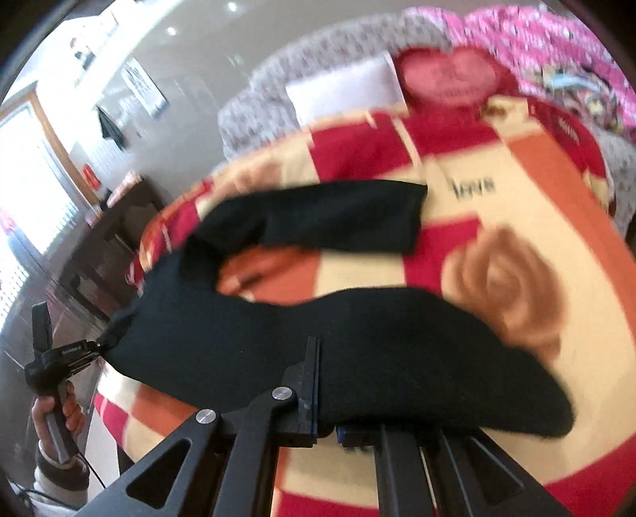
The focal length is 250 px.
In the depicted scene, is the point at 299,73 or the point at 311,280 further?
the point at 299,73

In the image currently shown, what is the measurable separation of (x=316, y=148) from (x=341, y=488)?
380 mm

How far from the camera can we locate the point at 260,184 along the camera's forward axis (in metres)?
0.357

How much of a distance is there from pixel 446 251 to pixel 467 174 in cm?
12.3

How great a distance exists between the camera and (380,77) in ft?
1.903

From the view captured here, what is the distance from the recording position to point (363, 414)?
0.221ft

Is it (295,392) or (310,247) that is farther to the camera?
(310,247)

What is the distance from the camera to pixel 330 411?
0.071 metres

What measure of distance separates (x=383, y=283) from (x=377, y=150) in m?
0.190

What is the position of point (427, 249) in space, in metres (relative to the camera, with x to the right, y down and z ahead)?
(0.096, -0.029, 0.204)

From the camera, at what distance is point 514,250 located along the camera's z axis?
0.159 m

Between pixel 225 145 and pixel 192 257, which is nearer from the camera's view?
pixel 192 257

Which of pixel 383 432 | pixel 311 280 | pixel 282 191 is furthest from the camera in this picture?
pixel 282 191

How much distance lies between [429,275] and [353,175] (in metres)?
0.179

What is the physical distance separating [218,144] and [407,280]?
1471mm

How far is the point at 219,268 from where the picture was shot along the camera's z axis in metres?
0.315

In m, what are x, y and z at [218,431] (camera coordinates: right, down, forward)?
(-0.031, 0.046, 0.061)

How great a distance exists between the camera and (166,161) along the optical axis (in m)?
1.309

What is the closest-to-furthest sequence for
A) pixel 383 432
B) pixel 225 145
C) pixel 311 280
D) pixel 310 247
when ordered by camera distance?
pixel 383 432 → pixel 311 280 → pixel 310 247 → pixel 225 145

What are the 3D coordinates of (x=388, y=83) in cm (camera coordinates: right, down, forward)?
(22.4, -65.1, 58.6)

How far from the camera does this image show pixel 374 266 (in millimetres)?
219

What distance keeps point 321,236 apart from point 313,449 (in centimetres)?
20.2

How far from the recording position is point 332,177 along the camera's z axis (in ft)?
0.999
